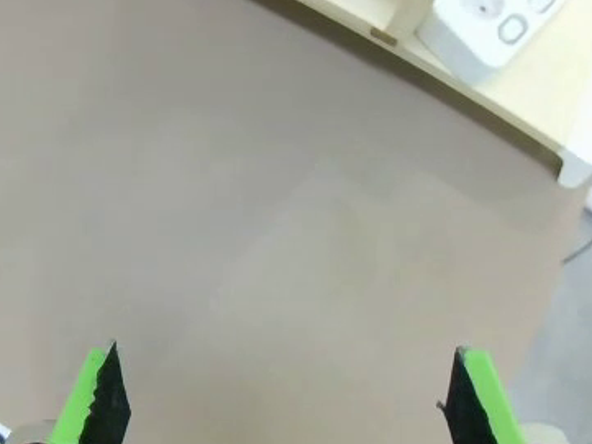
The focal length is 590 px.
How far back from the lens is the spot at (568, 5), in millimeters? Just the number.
452
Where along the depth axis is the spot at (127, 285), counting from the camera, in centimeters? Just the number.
43.2
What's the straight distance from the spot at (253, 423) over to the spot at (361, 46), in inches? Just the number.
12.4
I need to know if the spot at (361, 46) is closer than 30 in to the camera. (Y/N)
Y
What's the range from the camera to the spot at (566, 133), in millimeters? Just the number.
432
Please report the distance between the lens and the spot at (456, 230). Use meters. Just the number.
0.467
